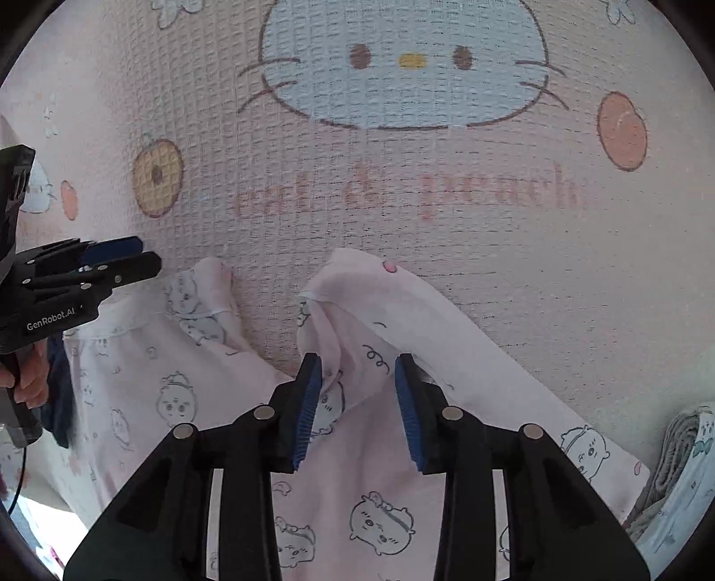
Operator: How far into the scene is the spot at pixel (x=511, y=311), counting from the camera? Use a full sentence.
Robot: The camera sees the spot at pixel (x=511, y=311) at a depth of 13.0 cm.
Operator: what is distance between the spot at pixel (x=283, y=322) and the spot at pixel (x=405, y=184)
Use a full sentence.
Robot: The estimated distance from the spot at pixel (x=405, y=184) to the spot at pixel (x=283, y=322) is 10.1 cm.
Operator: How far does the spot at pixel (x=459, y=487) lie from the point of view of this shot? Use a full sentence.
Robot: The spot at pixel (x=459, y=487) appears at a camera distance of 4.7 cm.
Operator: Please verify whether the lens is less than 3 cm from the spot at pixel (x=174, y=439). (yes/no)
Robot: no
Operator: is the spot at pixel (x=510, y=441) more distant from the lens than the spot at pixel (x=412, y=193)
(yes/no)
Robot: no
